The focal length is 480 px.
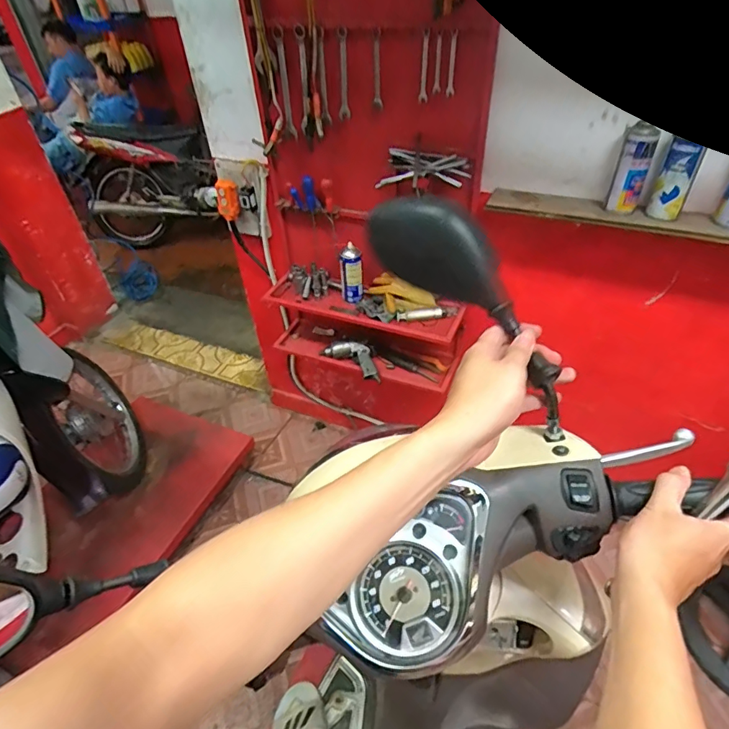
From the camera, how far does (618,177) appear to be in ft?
3.292

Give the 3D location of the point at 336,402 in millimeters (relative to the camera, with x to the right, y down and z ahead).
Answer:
(-114, 155, 1979)

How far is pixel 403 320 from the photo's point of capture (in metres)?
1.366

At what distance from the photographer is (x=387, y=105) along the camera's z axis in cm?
110.3

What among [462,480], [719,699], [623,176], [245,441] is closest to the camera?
[462,480]

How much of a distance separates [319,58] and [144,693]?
1.217 m

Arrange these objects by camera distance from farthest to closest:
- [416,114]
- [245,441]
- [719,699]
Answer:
[245,441] > [719,699] > [416,114]

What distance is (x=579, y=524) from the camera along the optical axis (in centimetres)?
41.8

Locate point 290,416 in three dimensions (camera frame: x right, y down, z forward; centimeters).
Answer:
(-32.4, 22.7, 209.7)

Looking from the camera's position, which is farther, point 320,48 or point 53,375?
point 53,375

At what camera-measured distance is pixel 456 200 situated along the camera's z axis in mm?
1165

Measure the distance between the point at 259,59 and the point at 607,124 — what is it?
0.813 metres

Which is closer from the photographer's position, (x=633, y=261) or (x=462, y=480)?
(x=462, y=480)

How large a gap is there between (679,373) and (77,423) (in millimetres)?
1876

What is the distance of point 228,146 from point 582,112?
37.79 inches

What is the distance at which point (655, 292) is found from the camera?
1.186m

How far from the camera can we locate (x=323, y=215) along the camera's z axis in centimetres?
133.1

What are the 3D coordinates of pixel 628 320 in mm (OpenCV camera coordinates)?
(684, -115, 1245)

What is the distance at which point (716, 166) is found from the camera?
940 mm

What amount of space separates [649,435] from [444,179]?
940 mm

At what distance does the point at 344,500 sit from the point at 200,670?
0.131 meters

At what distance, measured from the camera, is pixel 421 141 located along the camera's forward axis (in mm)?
1139

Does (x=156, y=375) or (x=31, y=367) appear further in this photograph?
(x=156, y=375)
